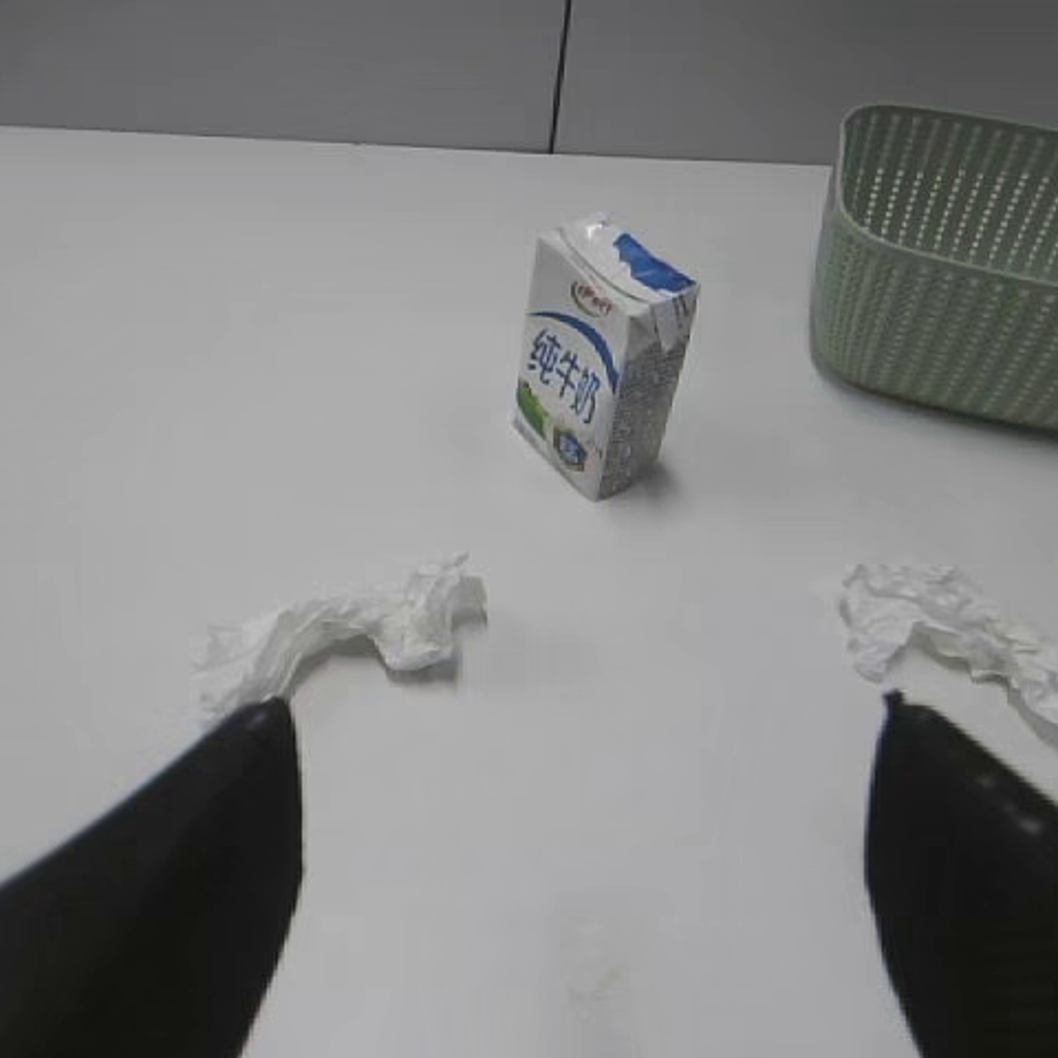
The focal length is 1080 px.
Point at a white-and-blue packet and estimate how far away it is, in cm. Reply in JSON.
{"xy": [605, 360], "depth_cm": 42.7}
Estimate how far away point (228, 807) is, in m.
0.097
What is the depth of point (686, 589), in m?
0.443
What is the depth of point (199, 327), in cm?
53.2
